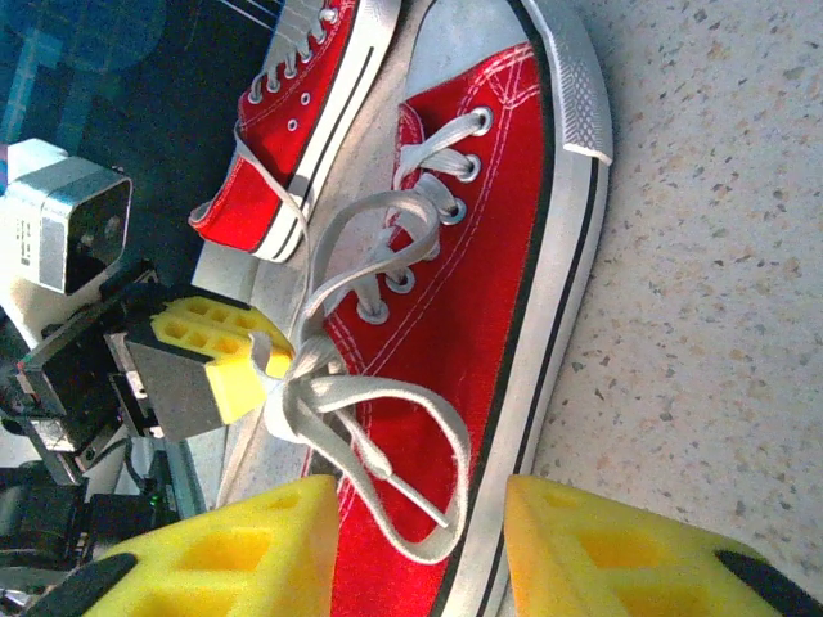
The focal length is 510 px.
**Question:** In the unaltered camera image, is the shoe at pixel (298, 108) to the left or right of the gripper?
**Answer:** left

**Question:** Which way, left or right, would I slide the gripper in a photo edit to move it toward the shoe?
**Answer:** left

